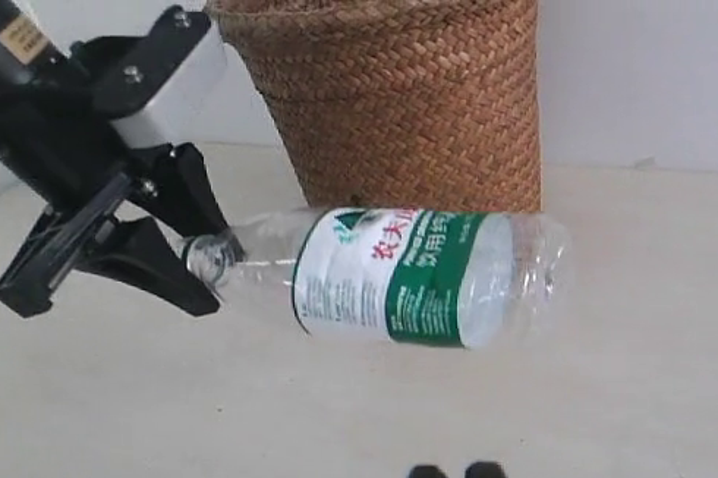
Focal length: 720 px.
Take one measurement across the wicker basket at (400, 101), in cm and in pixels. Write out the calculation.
Actual size ~ 19.9 cm
Edge pixels: (268, 105), (537, 105)
Size in the image = 537 - 268 = 269 px
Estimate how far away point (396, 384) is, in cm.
52.9
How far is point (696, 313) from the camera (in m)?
0.528
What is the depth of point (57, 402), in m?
0.587
